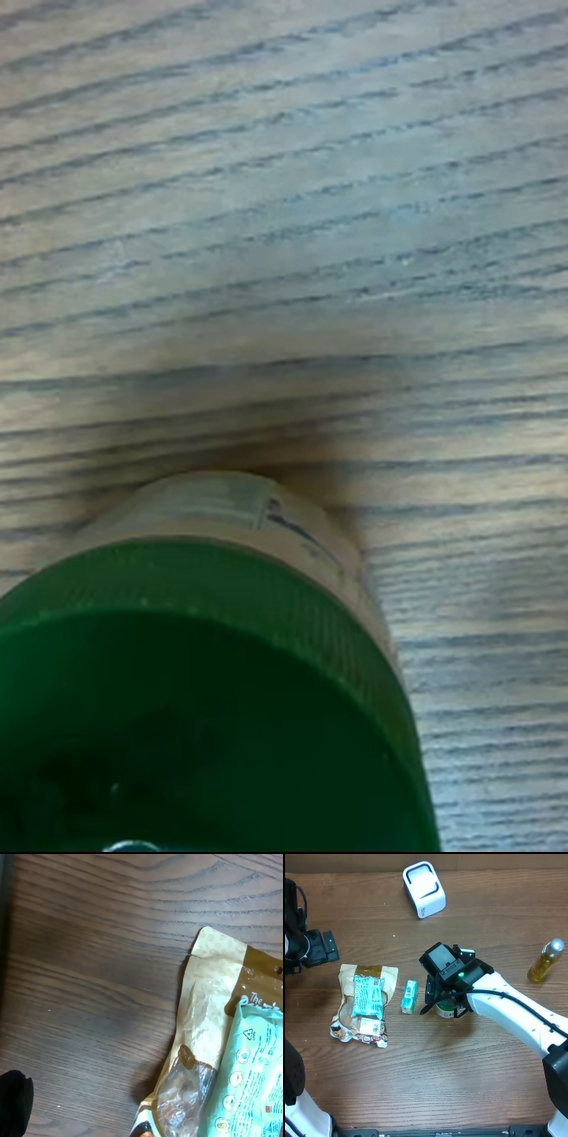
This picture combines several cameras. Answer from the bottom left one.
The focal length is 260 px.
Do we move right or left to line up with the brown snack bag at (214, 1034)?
Right, judging by the image.
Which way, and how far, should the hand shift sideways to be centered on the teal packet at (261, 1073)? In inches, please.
About 3.5 inches to the right, I think.
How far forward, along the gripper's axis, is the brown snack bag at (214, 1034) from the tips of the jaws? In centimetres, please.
10.6 centimetres or so.
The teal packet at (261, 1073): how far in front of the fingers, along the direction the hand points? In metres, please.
Roughly 0.086 metres.
